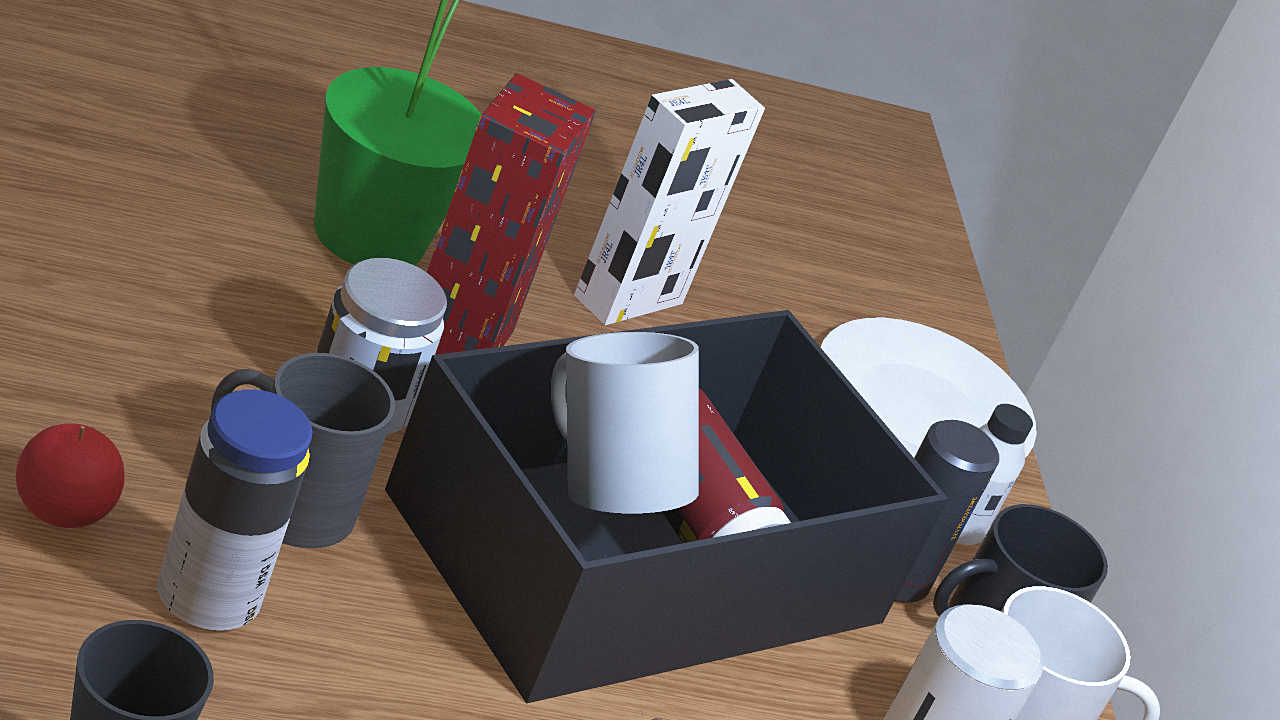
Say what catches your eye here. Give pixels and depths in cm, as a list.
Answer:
- jar [388,326]: 171.4 cm

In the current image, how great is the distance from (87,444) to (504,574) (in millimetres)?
271

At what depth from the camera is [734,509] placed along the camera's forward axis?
1689 millimetres

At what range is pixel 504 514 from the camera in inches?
63.79

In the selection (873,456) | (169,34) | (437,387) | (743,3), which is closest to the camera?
(437,387)

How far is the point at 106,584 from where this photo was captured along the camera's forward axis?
1587 millimetres

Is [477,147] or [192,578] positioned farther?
[477,147]

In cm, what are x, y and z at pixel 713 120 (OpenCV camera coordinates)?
(5.4, -17.5, 187.8)

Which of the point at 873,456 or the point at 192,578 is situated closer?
the point at 192,578

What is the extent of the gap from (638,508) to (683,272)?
1.274ft

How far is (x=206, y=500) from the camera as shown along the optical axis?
1522 millimetres

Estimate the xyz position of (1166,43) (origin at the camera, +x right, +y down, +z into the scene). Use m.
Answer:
(0.844, -0.507, 4.125)

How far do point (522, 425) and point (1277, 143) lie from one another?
0.823m

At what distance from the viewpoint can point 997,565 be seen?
1774 mm

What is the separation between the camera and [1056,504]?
251.7 cm

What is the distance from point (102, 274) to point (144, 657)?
45.8 cm

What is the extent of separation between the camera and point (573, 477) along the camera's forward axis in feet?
5.449

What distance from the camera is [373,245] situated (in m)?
1.908
